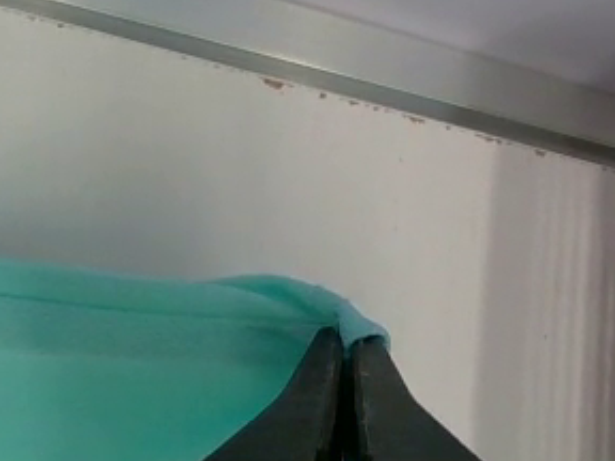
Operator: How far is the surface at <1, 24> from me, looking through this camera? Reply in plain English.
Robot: It's about 23.6 centimetres away.
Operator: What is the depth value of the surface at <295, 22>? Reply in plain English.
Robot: Approximately 27.4 centimetres.
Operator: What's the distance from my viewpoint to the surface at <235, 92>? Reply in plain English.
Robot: About 25.3 centimetres from the camera.
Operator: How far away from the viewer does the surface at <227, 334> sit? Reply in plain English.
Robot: Somewhere near 19.0 centimetres.
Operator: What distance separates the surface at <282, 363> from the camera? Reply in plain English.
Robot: 18.9 centimetres.
